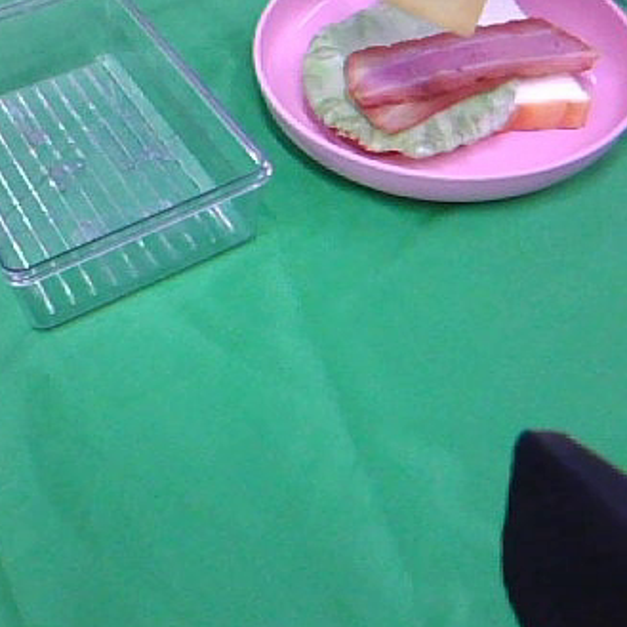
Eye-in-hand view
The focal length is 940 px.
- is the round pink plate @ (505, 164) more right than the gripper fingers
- Yes.
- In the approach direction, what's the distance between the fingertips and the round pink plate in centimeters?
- Approx. 37.2 centimeters.
